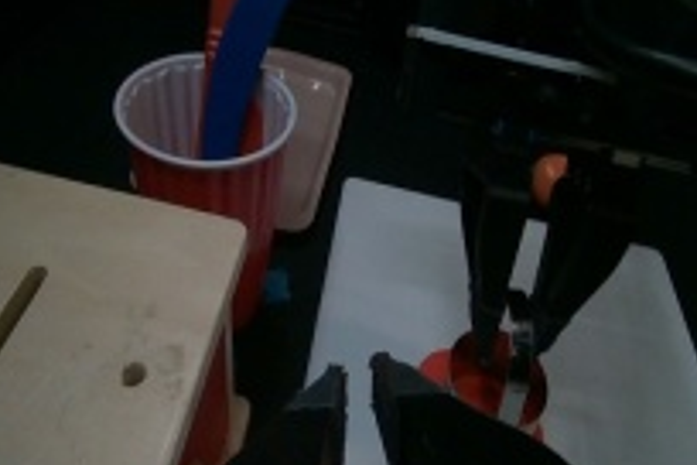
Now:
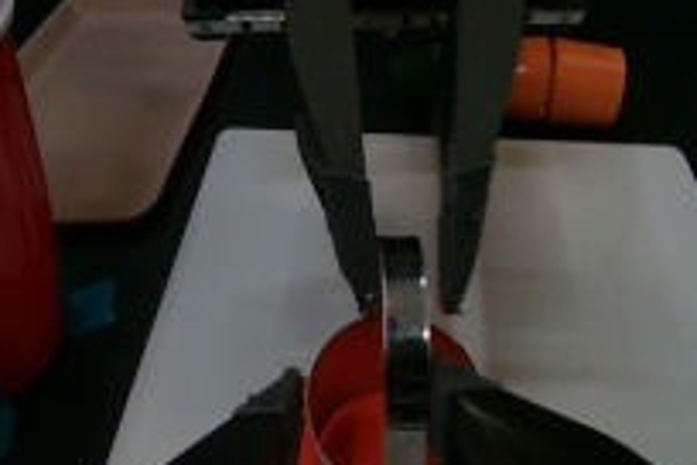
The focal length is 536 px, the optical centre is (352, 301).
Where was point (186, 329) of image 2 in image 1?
[341, 315]
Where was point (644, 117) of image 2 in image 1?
[643, 226]
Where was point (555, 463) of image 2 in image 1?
on the gripper
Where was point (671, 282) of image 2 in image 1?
[655, 342]
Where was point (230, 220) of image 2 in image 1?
[362, 246]
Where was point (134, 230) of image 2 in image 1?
[296, 241]
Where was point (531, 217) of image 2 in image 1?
hidden
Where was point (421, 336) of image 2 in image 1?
moved
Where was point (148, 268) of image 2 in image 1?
[309, 269]
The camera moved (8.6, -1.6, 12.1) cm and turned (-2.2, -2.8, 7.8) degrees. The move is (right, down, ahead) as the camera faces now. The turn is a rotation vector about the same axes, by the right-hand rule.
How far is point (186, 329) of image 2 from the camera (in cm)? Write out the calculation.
Match in image 1: (341, 315)
Lens distortion: small
Corrected for the turn = (341, 315) rotated by (2.2, 2.8, -7.8) degrees = (368, 294)
Parallax in x = 368 − 186 = 182 px
Pixels from centre = 368 − 352 = 16 px
Depth = (focal length × move right − pixels from centre × move ahead) ÷ parallax = (536 × 8.6 − 16 × 12.1) ÷ 182 = (4609.6 − 193.6) ÷ 182 = 4416 ÷ 182 = 24.3 cm
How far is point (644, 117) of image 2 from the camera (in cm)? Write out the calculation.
Match in image 1: (643, 226)
Lens distortion: small, but non-square pixels can throw off triangulation
Estimated depth ≈ 33.1 cm
